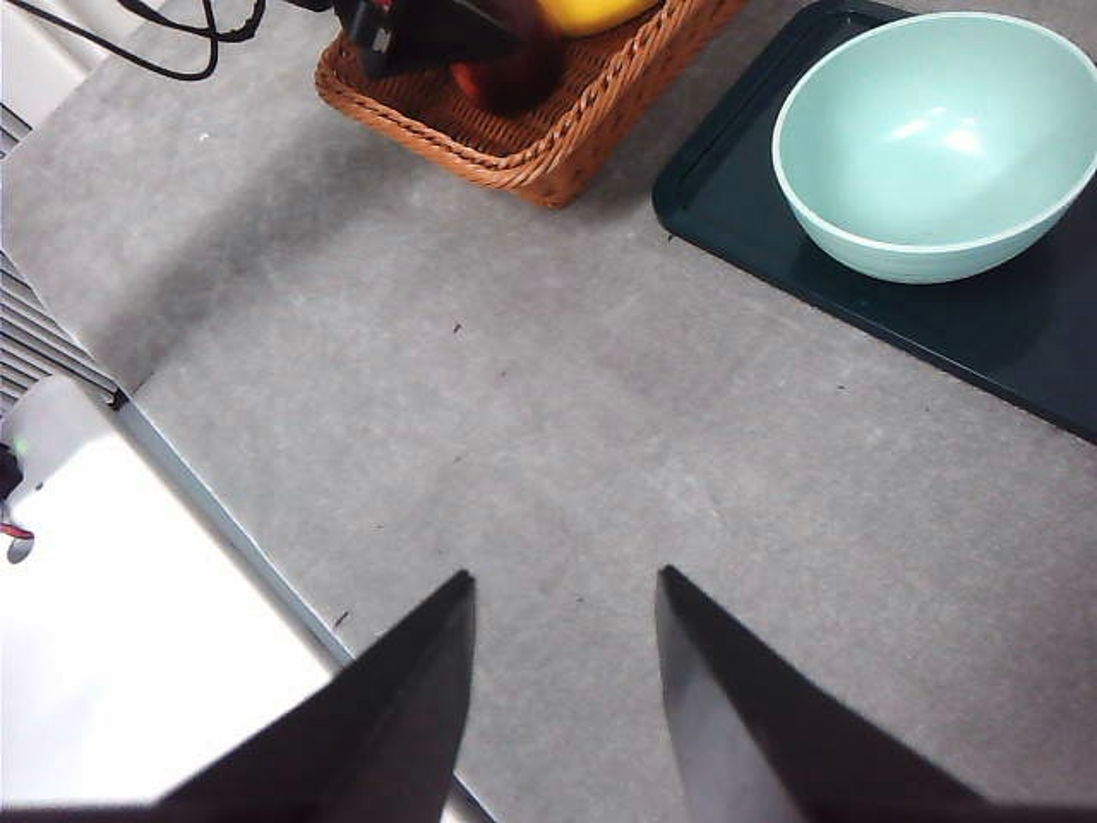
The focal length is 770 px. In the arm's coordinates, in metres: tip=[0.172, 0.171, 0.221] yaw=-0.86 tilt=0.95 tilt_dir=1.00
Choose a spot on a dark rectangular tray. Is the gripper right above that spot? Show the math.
Dark rectangular tray: pixel (1012, 330)
Going straight down, the gripper lands at: (756, 743)
Error right in the image ≈ 0.120 m
Error up in the image ≈ 0.151 m
Image right, in the arm's axes = (cos(yaw), sin(yaw)) = (cos(-0.86), sin(-0.86)) = (0.652, -0.758)
Image up, in the arm's axes = (-sin(yaw), cos(yaw)) = (0.758, 0.652)
Move = error right * image right + error up * image up = 0.120 * (0.652, -0.758) + 0.151 * (0.758, 0.652) = (0.193, 0.007) m
Target = tip + move = (0.172, 0.171) + (0.193, 0.007) = (0.365, 0.178) m
Distance to move = sqrt(0.193^2 + 0.007^2) = 0.193 m
Lined up (within 0.02 m)? 0.193 >= 0.02, so no
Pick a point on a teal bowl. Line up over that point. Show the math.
Teal bowl: pixel (935, 144)
Going straight down, the gripper lands at: (756, 743)
Error right in the image ≈ 0.111 m
Error up in the image ≈ 0.248 m
Image right, in the arm's axes = (cos(yaw), sin(yaw)) = (cos(-0.86), sin(-0.86)) = (0.652, -0.758)
Image up, in the arm's axes = (-sin(yaw), cos(yaw)) = (0.758, 0.652)
Move = error right * image right + error up * image up = 0.111 * (0.652, -0.758) + 0.248 * (0.758, 0.652) = (0.260, 0.078) m
Target = tip + move = (0.172, 0.171) + (0.260, 0.078) = (0.432, 0.249) m
Distance to move = sqrt(0.260^2 + 0.078^2) = 0.271 m
Already lined up (within 0.02 m)? 0.271 >= 0.02, so no
